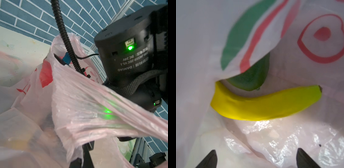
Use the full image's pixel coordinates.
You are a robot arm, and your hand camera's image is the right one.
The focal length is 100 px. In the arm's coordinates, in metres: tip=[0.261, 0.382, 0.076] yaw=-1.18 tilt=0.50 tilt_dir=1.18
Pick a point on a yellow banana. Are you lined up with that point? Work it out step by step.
Yellow banana: pixel (264, 104)
Where the gripper would land: (268, 126)
Gap right in the image ~ -0.003 m
Gap up in the image ~ 0.032 m
Image right, in the arm's axes = (cos(yaw), sin(yaw)) = (cos(-1.18), sin(-1.18)) = (0.381, -0.925)
Image up, in the arm's axes = (-sin(yaw), cos(yaw)) = (0.925, 0.381)
Move = gap right * image right + gap up * image up = -0.003 * (0.381, -0.925) + 0.032 * (0.925, 0.381) = (0.028, 0.015) m
New position = tip + move = (0.261, 0.382) + (0.028, 0.015) = (0.289, 0.397) m
Distance to move = sqrt(0.028**2 + 0.015**2) = 0.032 m
Lined up (within 0.02 m)? 0.032 >= 0.02, so no
